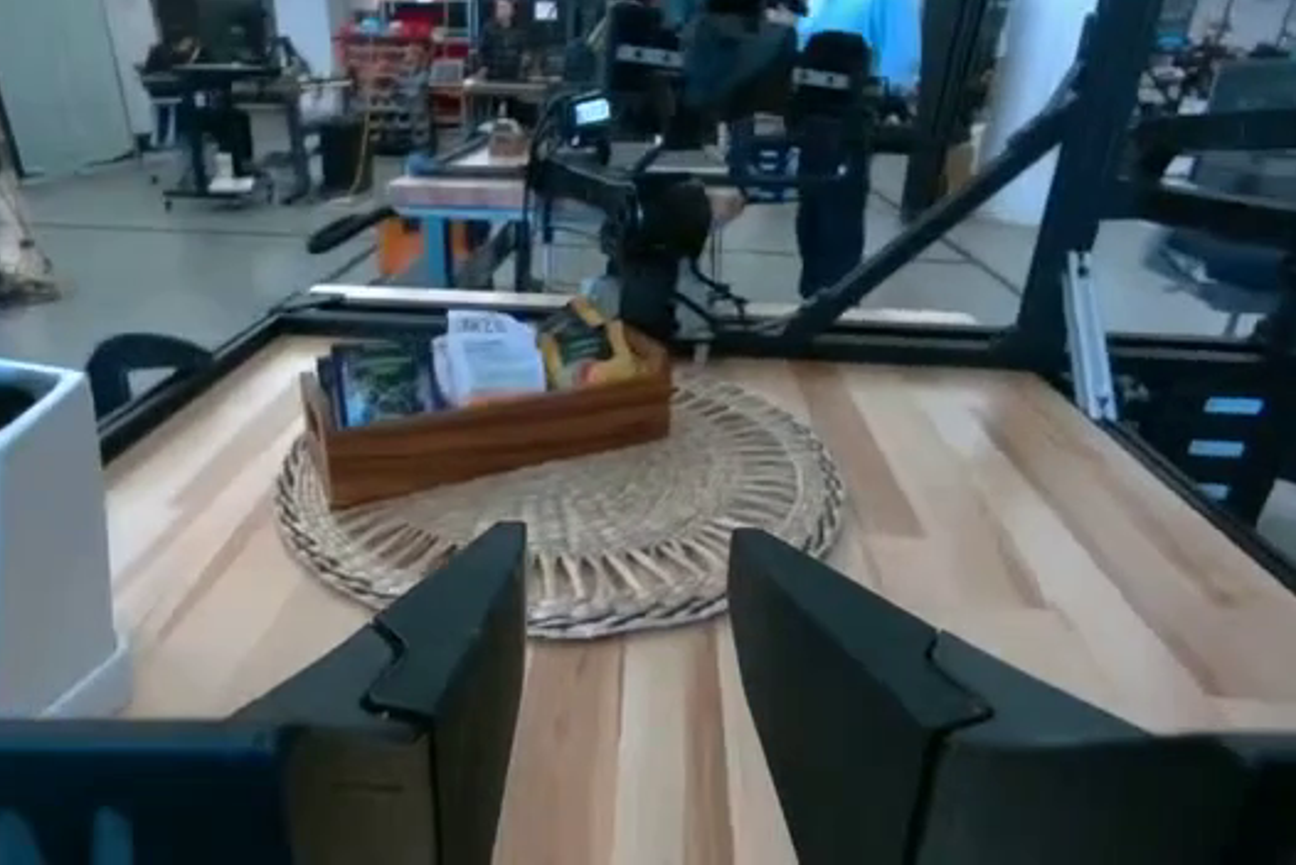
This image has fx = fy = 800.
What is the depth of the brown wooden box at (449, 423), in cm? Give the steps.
True size ≈ 24.5 cm
Opposite edges: (311, 442), (667, 395)
Apparent size = √((667 − 311)² + (442 − 395)²) = 359 px
Depth = focal length × true size / apparent size = 800 × 24.5 / 359 = 54.6 cm
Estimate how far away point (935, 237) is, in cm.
70.8
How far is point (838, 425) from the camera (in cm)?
61.8
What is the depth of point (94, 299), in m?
3.573
